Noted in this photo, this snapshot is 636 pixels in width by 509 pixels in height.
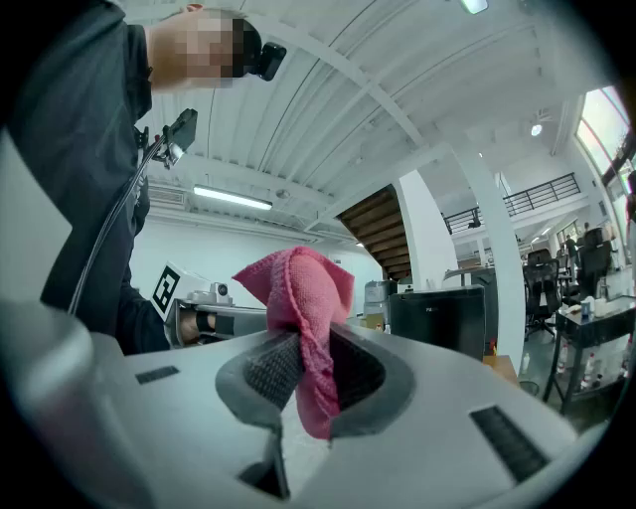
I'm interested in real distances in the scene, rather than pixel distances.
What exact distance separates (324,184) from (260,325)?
2540 mm

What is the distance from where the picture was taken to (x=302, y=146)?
1.640 meters

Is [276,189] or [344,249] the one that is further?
[344,249]

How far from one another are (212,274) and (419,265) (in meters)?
3.516

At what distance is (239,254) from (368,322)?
2.898 meters

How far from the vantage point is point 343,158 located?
6.039 ft

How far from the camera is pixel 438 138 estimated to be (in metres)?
1.163

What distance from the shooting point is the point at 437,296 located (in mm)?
508

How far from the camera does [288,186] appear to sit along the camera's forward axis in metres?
2.242

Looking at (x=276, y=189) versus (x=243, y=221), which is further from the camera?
(x=243, y=221)

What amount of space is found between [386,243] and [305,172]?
223.2cm

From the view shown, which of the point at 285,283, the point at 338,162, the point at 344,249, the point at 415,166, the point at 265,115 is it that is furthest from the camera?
the point at 344,249

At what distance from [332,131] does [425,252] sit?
191.8 cm

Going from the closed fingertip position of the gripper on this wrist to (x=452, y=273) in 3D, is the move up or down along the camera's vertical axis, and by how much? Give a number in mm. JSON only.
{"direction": "down", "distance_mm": 221}

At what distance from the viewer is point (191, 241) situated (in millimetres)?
2554

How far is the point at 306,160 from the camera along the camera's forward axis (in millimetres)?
1869

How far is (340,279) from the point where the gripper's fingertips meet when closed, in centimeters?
4.2

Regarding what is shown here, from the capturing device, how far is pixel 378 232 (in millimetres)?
3062

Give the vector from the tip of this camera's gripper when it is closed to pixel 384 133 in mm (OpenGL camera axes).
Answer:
(808, 1429, -1310)

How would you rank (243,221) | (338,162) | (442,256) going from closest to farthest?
(338,162) < (442,256) < (243,221)

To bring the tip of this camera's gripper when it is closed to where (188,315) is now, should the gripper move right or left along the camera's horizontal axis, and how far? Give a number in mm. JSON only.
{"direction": "left", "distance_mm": 156}

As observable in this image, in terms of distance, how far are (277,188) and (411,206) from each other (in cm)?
197.0

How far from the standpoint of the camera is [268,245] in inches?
138.71

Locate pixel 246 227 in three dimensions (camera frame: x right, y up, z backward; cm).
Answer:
(-146.5, 49.6, -300.8)

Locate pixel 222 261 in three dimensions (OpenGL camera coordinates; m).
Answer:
(-1.961, -0.239, -2.842)

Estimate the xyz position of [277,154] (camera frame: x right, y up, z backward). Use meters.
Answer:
(-0.497, 1.249, -1.732)

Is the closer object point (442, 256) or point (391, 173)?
point (391, 173)
